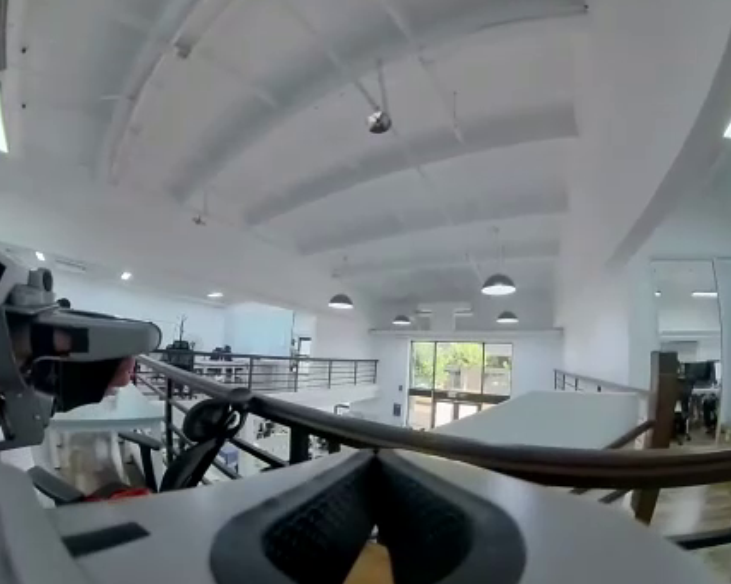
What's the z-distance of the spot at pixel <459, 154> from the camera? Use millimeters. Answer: It's roughly 2867 millimeters from the lens.
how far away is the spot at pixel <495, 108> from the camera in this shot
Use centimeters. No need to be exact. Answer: 229 centimeters, roughly.
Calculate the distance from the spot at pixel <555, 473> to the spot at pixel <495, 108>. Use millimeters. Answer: Around 3178 millimeters.
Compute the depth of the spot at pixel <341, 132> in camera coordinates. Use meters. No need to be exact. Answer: Its depth is about 2.89 meters.
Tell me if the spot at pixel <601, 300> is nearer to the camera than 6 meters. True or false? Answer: true
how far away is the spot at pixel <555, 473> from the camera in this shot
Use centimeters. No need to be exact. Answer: Roughly 36 centimeters from the viewpoint.
